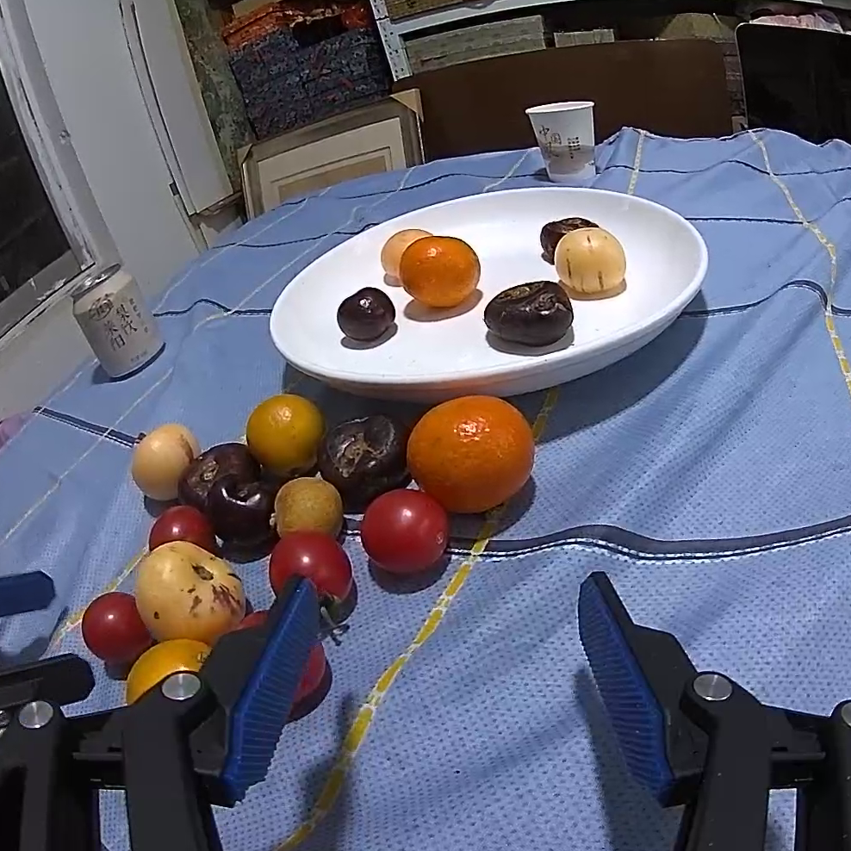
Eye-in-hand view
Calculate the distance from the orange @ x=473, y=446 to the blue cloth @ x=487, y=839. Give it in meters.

Around 0.121 m.

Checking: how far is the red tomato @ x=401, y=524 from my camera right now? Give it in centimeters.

Around 17.3 cm.

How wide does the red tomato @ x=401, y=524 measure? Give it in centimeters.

Around 3.0 cm.

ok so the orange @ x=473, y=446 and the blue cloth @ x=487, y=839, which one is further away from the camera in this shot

The orange.

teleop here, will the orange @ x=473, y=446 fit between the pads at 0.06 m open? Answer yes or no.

Yes.

